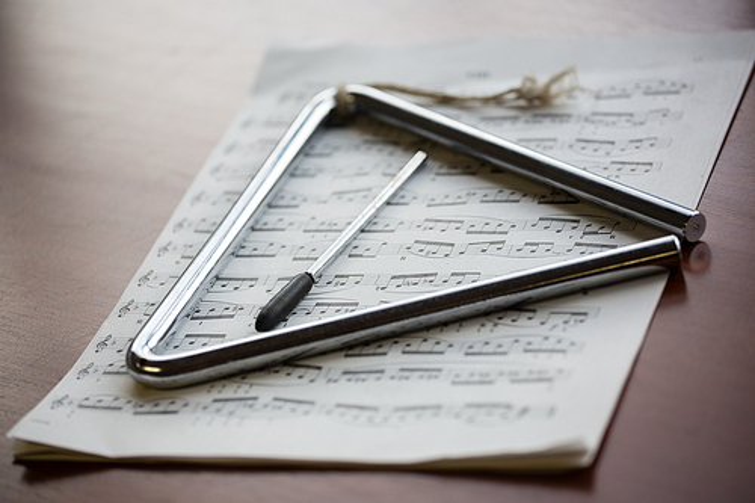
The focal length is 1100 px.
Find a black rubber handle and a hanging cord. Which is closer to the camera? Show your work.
Black rubber handle: pixel (284, 302), depth ~ 37.6 cm
Hanging cord: pixel (505, 97), depth ~ 46.4 cm
Compare the depths: 37.6 < 46.4
Closer: black rubber handle
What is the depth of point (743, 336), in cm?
34.5
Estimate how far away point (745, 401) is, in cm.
33.0
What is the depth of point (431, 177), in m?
0.433
